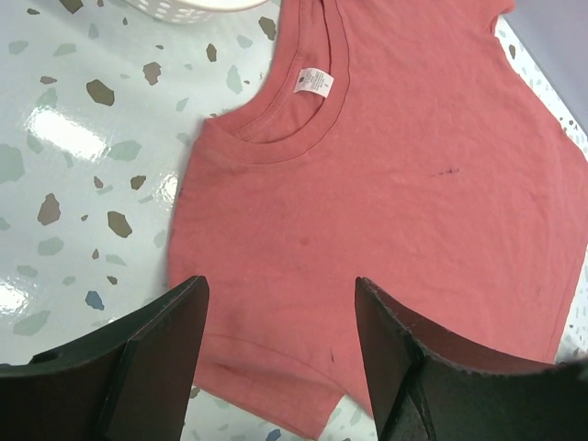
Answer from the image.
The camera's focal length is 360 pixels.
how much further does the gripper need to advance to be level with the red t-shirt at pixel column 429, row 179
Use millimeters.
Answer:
229
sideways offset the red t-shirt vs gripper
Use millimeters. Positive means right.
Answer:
158
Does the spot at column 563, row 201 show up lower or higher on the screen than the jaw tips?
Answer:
higher
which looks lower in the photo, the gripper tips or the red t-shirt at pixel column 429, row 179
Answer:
the gripper tips
